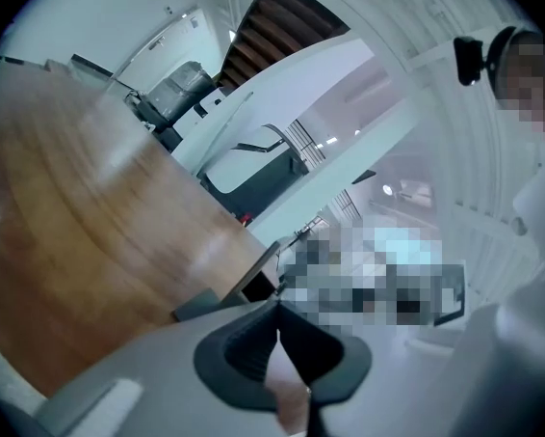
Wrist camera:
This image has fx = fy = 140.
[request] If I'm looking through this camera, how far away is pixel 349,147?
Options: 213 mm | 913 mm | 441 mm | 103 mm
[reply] 913 mm
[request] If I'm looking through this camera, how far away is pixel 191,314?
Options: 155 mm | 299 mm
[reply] 155 mm
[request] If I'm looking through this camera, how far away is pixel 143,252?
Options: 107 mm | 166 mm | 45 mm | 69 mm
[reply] 166 mm
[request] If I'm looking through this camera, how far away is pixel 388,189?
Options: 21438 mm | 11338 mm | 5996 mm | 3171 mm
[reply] 5996 mm
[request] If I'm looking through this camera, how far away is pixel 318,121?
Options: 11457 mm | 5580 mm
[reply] 5580 mm
